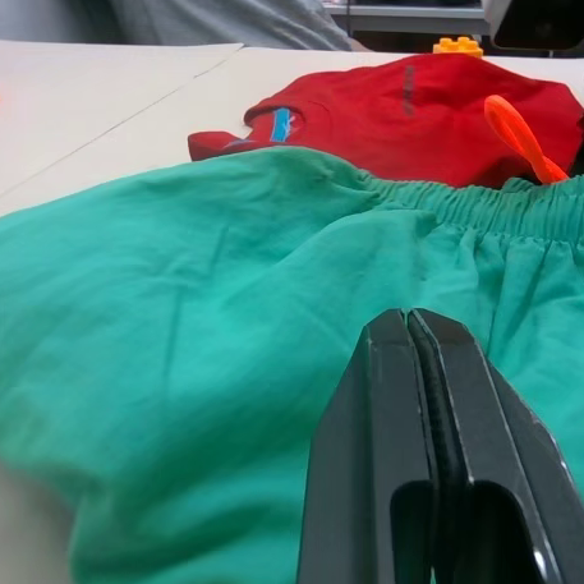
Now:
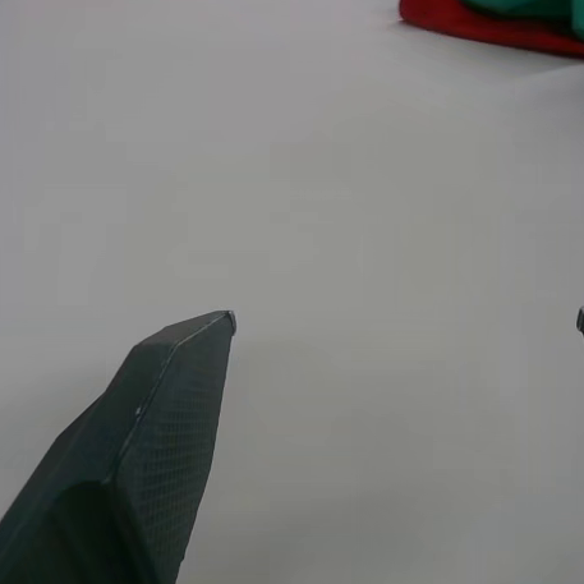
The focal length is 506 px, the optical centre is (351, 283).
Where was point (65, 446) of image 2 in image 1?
on the gripper
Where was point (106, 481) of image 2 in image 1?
on the gripper
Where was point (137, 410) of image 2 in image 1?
on the gripper
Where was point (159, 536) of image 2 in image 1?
on the gripper
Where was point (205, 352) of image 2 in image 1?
on the gripper
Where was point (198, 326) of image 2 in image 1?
on the gripper
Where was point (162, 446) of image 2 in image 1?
on the gripper
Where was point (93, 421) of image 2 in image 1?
on the gripper
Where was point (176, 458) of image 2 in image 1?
on the gripper
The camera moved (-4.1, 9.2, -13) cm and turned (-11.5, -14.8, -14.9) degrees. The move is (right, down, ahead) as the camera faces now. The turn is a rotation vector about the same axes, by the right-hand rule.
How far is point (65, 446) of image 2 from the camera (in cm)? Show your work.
In image 1: it moves with the camera, so can't triangulate
Estimated depth ≈ 5.9 cm
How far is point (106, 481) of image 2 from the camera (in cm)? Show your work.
In image 1: it moves with the camera, so can't triangulate
Estimated depth ≈ 5.5 cm
